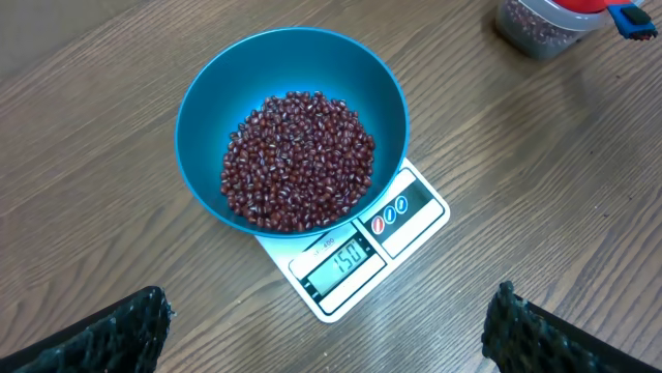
How far is the display @ x=341, y=263 in front of your fingers, counting only the gripper's forward direction? Answer: approximately 6.4 inches
Could you tell me how far to the left or right the blue bowl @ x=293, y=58 is from the fingers? Answer: 1.3 inches left
how far forward along the gripper's axis is the blue bowl relative to the finger tips Answer: approximately 9.4 inches
